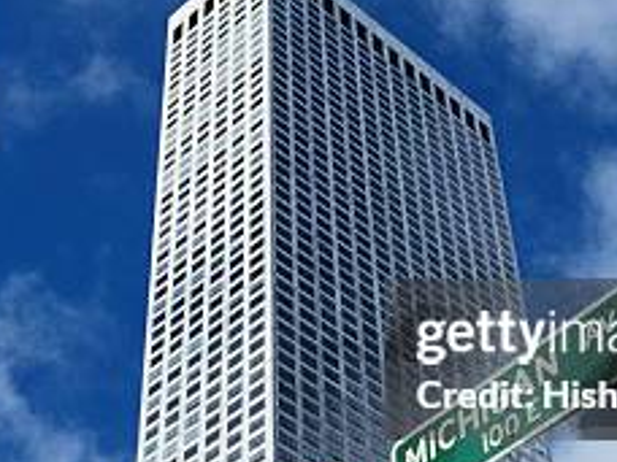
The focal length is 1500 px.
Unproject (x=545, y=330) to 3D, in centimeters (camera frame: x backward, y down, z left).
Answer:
(-870, 57, -135)

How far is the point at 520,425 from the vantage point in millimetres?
8629

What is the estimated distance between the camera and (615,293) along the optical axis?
8209 mm

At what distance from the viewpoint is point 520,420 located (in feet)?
28.4

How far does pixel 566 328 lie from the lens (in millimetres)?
8385

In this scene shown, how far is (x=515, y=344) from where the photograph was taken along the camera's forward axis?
9.65m

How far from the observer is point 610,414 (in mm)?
8437

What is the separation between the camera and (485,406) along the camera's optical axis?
895 cm

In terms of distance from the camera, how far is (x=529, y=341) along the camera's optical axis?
28.8 ft

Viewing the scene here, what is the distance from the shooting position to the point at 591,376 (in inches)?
319
